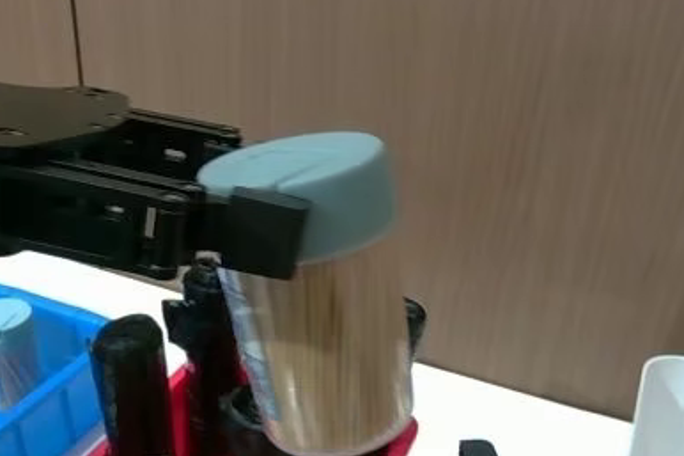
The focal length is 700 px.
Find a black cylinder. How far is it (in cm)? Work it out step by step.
Position in the image: (128, 352)
Edges: (105, 423), (171, 417)
Size in pixels = sqrt((171 - 105)^2 + (423 - 417)^2) = 66 px
Physical size: about 3.7 cm
Depth = focal length * physical size / size in pixels = 700 * 3.7 / 66 = 39.2 cm
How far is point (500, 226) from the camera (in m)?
0.573
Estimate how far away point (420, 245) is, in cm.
61.2
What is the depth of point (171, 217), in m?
0.147
